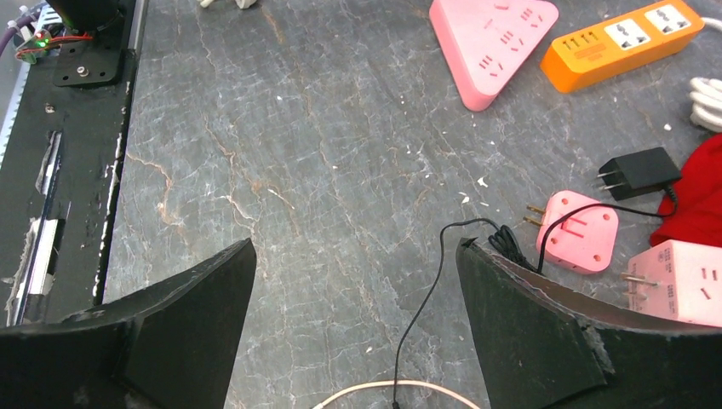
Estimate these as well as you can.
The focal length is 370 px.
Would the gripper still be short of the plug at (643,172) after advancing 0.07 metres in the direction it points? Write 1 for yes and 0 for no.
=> 1
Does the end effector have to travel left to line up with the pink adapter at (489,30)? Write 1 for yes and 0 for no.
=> 0
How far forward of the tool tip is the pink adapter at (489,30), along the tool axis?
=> Estimated 11.6 inches.
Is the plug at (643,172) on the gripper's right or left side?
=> Hmm, right.
